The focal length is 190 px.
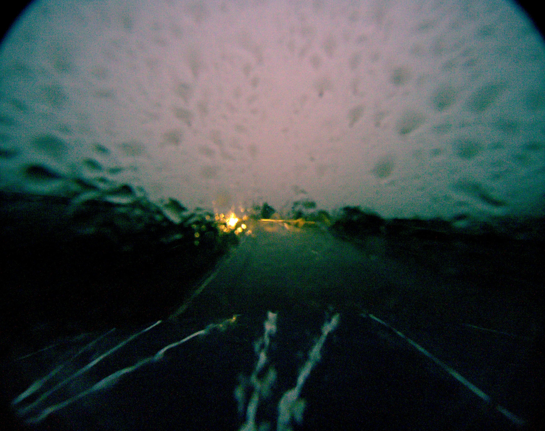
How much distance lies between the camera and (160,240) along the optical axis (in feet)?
22.2

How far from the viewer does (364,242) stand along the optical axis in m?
10.8

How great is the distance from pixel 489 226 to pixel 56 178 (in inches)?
1560

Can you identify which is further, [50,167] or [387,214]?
[50,167]

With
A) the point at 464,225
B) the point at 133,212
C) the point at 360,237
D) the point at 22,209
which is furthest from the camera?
the point at 360,237

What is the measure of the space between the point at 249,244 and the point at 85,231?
8.19 m

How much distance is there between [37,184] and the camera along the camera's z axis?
25.0 meters

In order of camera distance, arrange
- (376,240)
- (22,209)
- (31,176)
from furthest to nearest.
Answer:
(31,176) > (376,240) > (22,209)

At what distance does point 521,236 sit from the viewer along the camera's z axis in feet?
18.4

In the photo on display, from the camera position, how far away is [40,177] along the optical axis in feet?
75.6

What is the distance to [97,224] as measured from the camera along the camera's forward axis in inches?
171

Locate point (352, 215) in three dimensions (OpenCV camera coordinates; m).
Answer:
(10.79, -0.29, 26.18)

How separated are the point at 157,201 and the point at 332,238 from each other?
40.8 m

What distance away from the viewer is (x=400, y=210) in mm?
2633

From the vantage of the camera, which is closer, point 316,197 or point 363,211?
point 316,197

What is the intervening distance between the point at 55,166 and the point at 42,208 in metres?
31.2

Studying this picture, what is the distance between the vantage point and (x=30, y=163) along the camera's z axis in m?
23.0

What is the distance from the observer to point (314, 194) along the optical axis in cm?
290

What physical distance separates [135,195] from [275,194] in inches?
2081

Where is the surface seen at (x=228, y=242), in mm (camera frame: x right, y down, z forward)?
(-2808, 1583, 12046)

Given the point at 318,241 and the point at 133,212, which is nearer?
the point at 133,212

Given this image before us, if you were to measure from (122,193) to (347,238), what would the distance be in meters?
51.3

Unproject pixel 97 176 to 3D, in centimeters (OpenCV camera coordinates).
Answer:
(-2607, -613, 2837)
